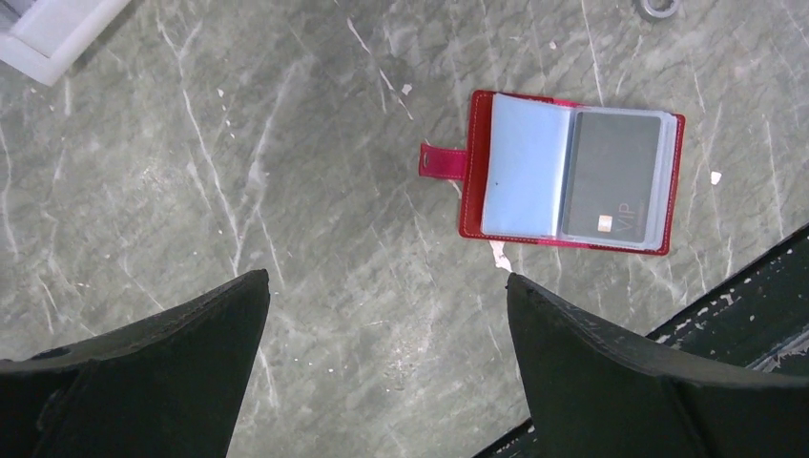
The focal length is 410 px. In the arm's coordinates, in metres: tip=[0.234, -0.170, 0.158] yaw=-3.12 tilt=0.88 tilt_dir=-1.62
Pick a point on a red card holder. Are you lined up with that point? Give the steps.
Red card holder: at (447, 164)
Where the gripper would land if lowered straight down: (378, 254)
Offset right in the picture ≈ 0.048 m
Offset up in the picture ≈ 0.065 m
Picture right, in the arm's axes = (cos(yaw), sin(yaw)) = (cos(-3.12), sin(-3.12)) = (-1.000, -0.022)
Picture up, in the arm's axes = (-sin(yaw), cos(yaw)) = (0.022, -1.000)
Move = offset right × picture right + offset up × picture up = 0.048 × (-1.000, -0.022) + 0.065 × (0.022, -1.000) = (-0.047, -0.066) m
Goal = tip + move = (0.234, -0.170) + (-0.047, -0.066) = (0.187, -0.236) m
Length of the move = √((-0.047)² + (-0.066)²) = 0.081 m
Lined up (within 0.02 m)? 0.081 ≥ 0.02, so no
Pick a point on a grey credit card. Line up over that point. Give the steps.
Grey credit card: at (613, 148)
Where the gripper would land if lowered straight down: (378, 254)
Offset right in the picture ≈ 0.159 m
Offset up in the picture ≈ 0.075 m
Picture right, in the arm's axes = (cos(yaw), sin(yaw)) = (cos(-3.12), sin(-3.12)) = (-1.000, -0.022)
Picture up, in the arm's axes = (-sin(yaw), cos(yaw)) = (0.022, -1.000)
Move = offset right × picture right + offset up × picture up = 0.159 × (-1.000, -0.022) + 0.075 × (0.022, -1.000) = (-0.157, -0.078) m
Goal = tip + move = (0.234, -0.170) + (-0.157, -0.078) = (0.077, -0.248) m
Length of the move = √((-0.157)² + (-0.078)²) = 0.175 m
Lined up already (within 0.02 m)? 0.175 ≥ 0.02, so no
